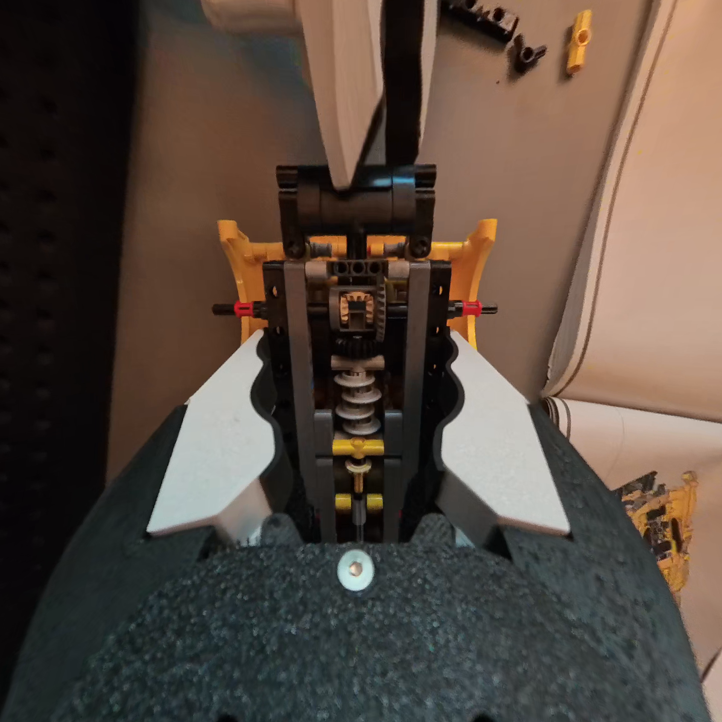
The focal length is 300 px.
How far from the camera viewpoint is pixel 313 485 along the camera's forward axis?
13.7 centimetres

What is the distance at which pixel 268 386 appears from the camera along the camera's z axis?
10.2 centimetres

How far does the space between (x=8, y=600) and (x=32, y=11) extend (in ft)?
1.173

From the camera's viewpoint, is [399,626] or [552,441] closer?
[399,626]

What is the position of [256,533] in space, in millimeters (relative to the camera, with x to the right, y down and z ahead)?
(-24, 39, 70)

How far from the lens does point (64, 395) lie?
0.617ft

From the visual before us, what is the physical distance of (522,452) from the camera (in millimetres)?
75

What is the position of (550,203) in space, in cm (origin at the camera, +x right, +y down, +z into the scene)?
(11.3, -9.5, 18.2)

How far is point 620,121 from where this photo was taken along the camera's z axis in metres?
0.170

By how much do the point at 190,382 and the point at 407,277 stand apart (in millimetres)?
166

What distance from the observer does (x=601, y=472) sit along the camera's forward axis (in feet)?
0.615

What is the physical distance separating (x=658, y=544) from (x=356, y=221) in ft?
0.961

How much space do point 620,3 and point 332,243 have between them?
0.208 m

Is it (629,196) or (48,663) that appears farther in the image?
(629,196)

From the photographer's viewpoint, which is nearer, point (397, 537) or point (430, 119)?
point (397, 537)

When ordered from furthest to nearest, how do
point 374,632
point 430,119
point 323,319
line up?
1. point 430,119
2. point 323,319
3. point 374,632

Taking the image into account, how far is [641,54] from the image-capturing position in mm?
163

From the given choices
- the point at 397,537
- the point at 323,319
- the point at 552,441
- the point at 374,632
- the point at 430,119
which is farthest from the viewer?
the point at 430,119

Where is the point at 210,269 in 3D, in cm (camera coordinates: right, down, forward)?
(-9.5, -5.8, 19.0)

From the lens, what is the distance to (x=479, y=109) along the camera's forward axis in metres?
0.172

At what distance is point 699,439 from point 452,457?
0.216 metres

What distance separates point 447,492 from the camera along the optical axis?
0.070 m

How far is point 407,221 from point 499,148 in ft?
0.391
